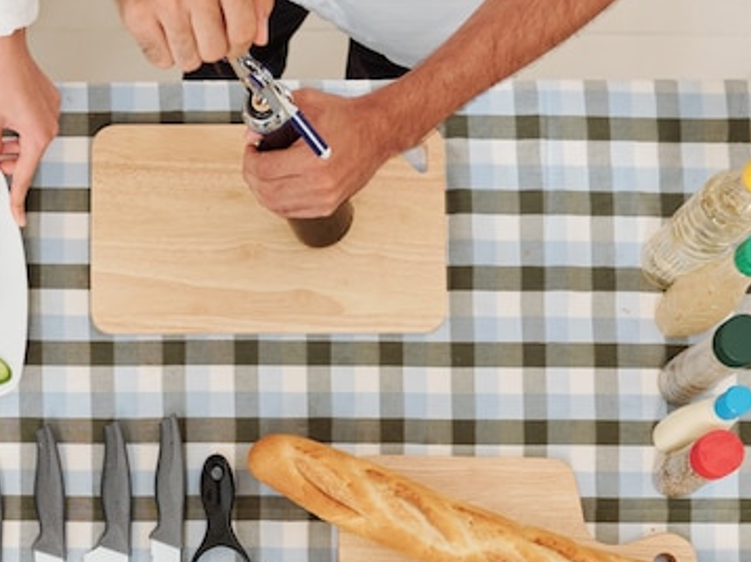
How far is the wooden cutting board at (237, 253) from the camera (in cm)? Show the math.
Endpoints: (89, 228), (448, 228)
Actual size ≈ 37.2 cm
Size in the image = 448 - 89 = 359 px
Focal length ≈ 1220 px
Depth = focal length × actual size / size in the image = 1220 × 37.2 / 359 = 126.4 cm
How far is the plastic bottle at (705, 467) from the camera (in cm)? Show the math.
Endpoints: (656, 485), (743, 442)
Actual size ≈ 9.0 cm
Size in the image = √((743 - 656)² + (485 - 442)²) = 97 px
Depth = focal length × actual size / size in the image = 1220 × 9.0 / 97 = 113.2 cm
